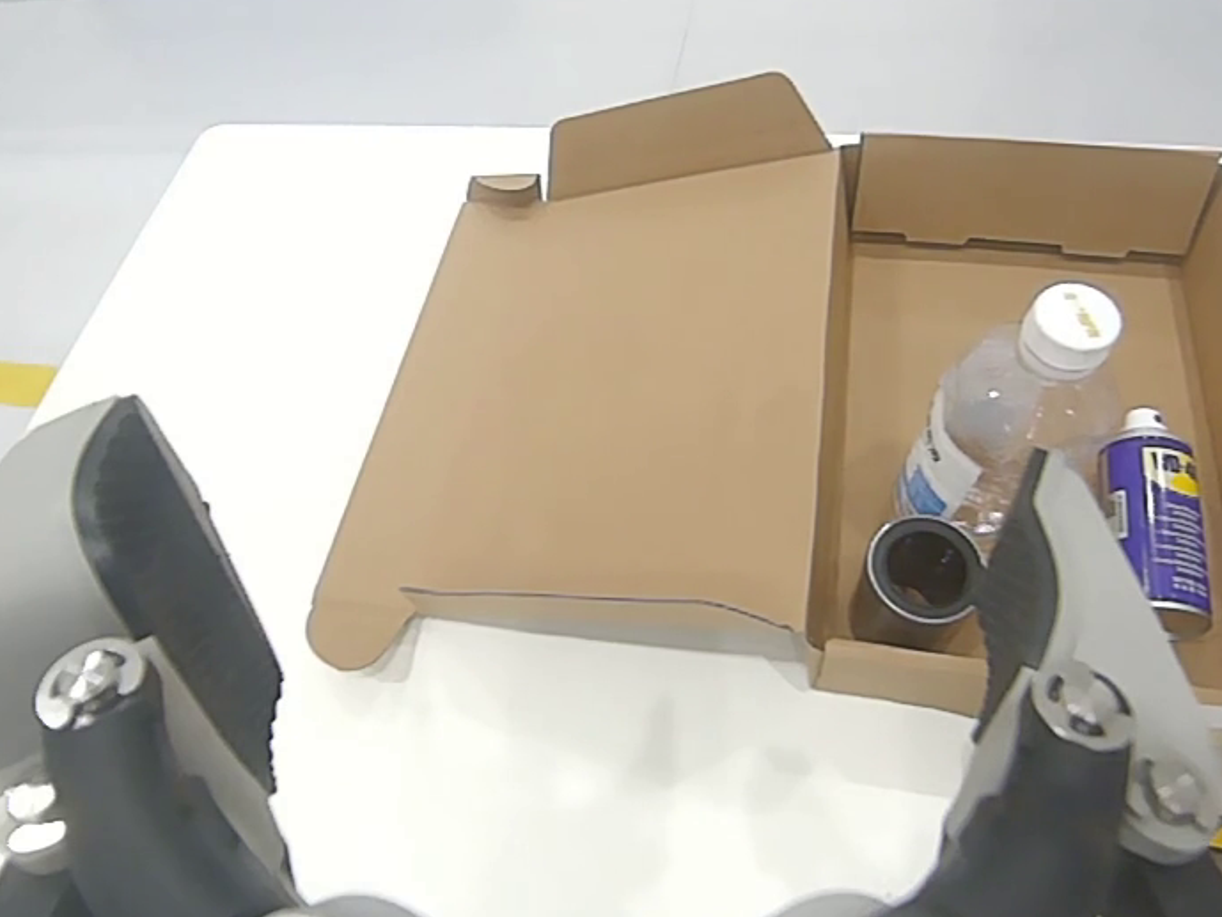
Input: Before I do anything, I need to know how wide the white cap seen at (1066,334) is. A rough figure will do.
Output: 3 centimeters.
